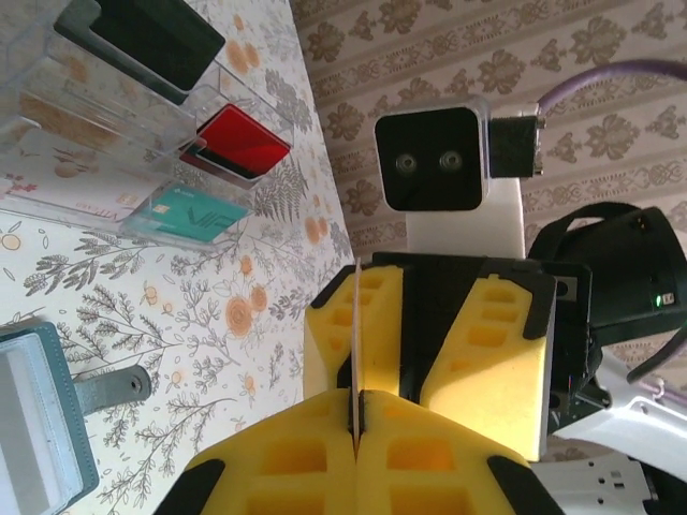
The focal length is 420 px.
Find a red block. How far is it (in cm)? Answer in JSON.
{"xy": [237, 141], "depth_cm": 32.1}
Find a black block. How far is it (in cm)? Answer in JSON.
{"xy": [141, 44], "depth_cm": 23.4}
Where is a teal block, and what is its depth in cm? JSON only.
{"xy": [188, 209], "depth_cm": 32.3}
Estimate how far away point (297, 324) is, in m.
0.513
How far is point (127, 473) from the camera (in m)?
0.273
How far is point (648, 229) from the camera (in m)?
0.202
